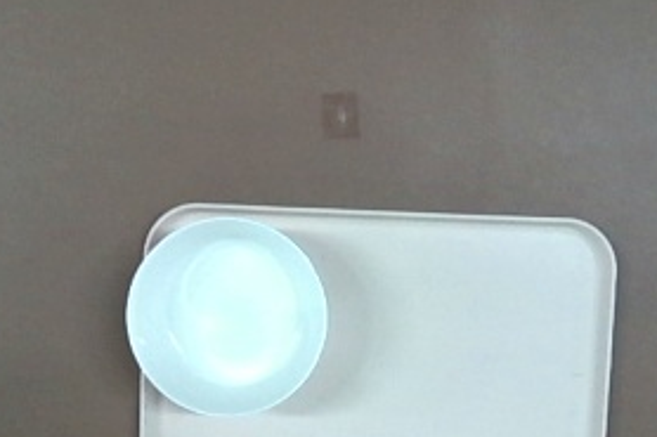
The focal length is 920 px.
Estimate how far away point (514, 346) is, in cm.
60.4
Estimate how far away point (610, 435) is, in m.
0.61
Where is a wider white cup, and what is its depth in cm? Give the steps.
Location: (228, 298)
Opposite edges: (126, 316), (327, 316)
Size in the image = 327 - 126 = 201 px
Real size ≈ 12.1 cm
Depth = focal length × real size / size in the image = 920 × 12.1 / 201 = 55.4 cm
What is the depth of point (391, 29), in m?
0.59
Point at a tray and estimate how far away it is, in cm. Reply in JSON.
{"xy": [447, 416], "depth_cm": 60.7}
